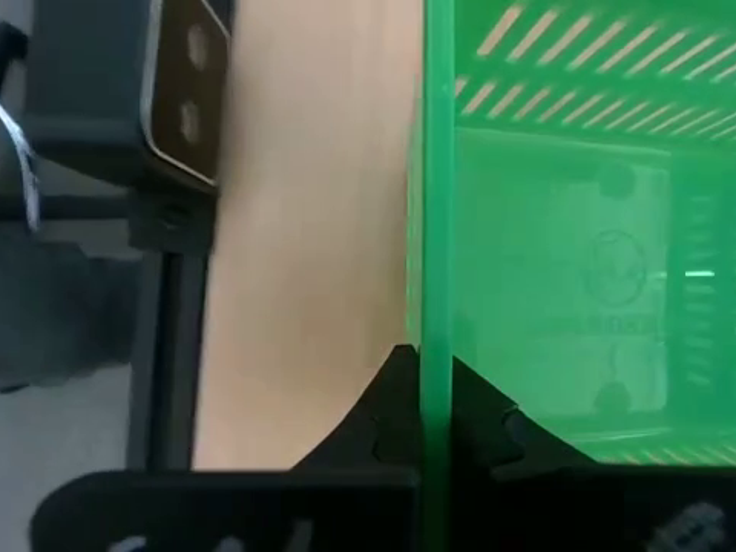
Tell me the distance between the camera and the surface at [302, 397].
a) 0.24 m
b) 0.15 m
b) 0.15 m
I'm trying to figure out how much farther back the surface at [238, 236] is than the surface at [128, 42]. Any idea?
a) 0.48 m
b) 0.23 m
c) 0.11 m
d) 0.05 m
d) 0.05 m
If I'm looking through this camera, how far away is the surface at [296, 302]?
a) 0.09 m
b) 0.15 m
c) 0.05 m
b) 0.15 m
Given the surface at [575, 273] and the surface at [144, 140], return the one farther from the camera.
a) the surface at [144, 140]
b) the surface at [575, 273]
b) the surface at [575, 273]
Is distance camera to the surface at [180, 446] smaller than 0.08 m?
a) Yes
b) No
b) No
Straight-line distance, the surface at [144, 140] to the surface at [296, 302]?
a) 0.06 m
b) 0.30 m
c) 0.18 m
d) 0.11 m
a) 0.06 m
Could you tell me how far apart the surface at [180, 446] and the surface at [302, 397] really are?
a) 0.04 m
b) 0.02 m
a) 0.04 m
